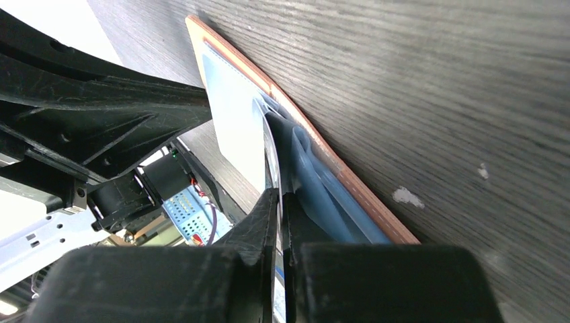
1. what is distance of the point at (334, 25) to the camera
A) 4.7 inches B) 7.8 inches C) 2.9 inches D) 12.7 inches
C) 2.9 inches
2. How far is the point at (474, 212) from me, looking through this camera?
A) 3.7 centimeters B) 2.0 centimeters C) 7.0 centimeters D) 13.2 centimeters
C) 7.0 centimeters
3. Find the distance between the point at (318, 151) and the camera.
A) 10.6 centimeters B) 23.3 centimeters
A) 10.6 centimeters
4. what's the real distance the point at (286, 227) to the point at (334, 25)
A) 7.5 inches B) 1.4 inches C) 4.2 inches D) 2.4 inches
D) 2.4 inches
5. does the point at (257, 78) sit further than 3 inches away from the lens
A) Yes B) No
A) Yes
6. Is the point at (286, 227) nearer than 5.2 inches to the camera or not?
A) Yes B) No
A) Yes
